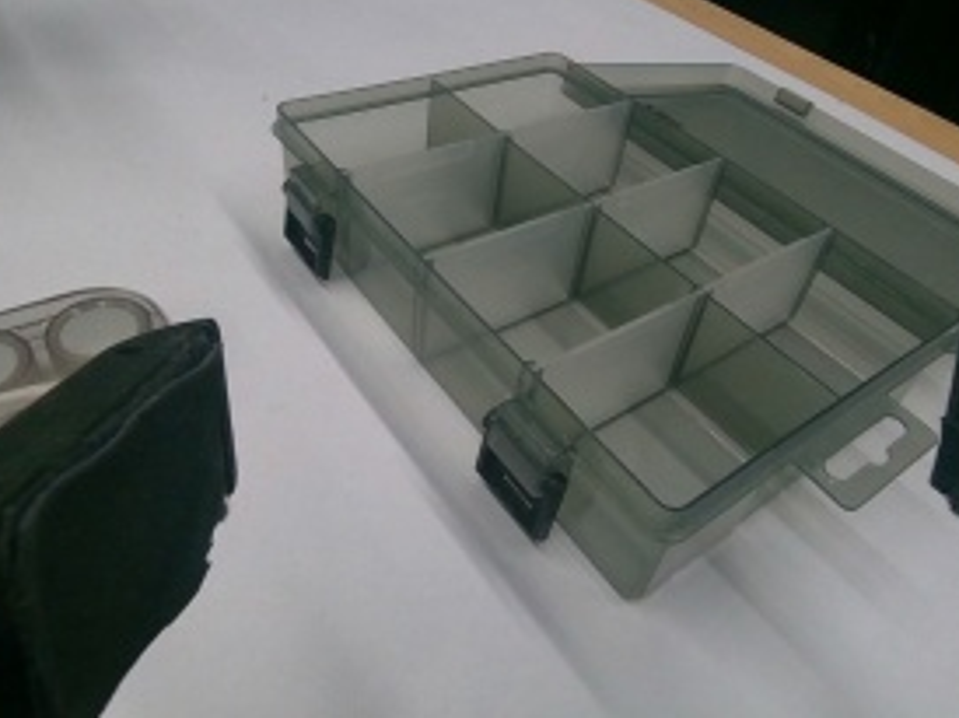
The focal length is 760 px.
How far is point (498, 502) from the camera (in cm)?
20.5
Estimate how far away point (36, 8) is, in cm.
38.9
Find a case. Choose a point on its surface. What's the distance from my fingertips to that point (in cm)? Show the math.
Where the fingertips would meet: at (580, 341), depth ≈ 11.2 cm
Case: at (666, 271), depth ≈ 23.1 cm
Forward = object depth - fingertip depth = 23.1 - 11.2 = 11.9 cm
Right of the fingertips ≈ 3.5 cm
Down from the fingertips ≈ -1.4 cm
Straight-line distance = √(forward² + right² + down²) = √(11.9² + 3.5² + (-1.4)²) = 12.5 cm
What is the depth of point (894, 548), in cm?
21.4
